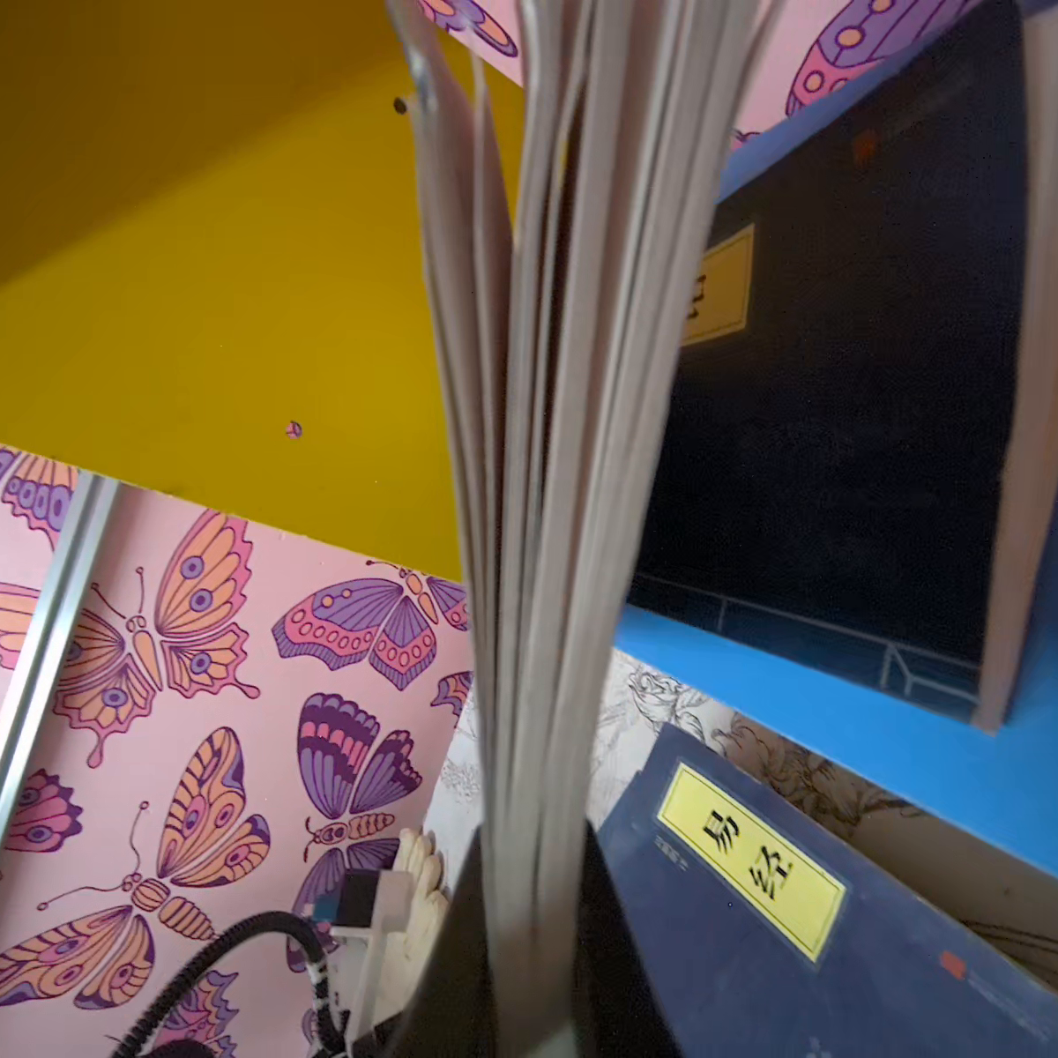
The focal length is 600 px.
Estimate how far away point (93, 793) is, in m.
0.59
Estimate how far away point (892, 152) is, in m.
0.14
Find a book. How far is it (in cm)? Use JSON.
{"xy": [917, 218], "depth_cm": 13.3}
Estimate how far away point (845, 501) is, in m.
0.14
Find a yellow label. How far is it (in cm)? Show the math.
Position in the image: (758, 861)
Opposite edges: (729, 882), (774, 832)
Size in pixels = √((774 - 729)² + (882 - 832)²) = 67 px
Actual size ≈ 3.1 cm
Depth = focal length · actual size / size in pixels = 600 · 3.1 / 67 = 27.8 cm
